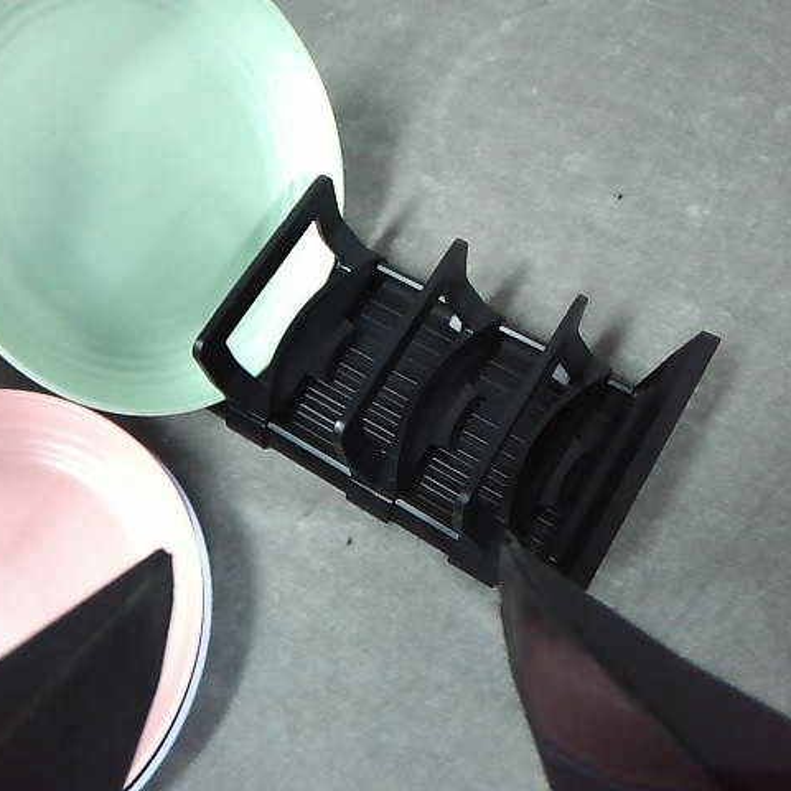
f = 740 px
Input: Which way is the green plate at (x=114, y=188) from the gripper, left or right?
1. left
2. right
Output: 1
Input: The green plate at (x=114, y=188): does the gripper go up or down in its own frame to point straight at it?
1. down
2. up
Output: 2
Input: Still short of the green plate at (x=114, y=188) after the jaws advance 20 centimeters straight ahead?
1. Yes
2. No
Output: 1
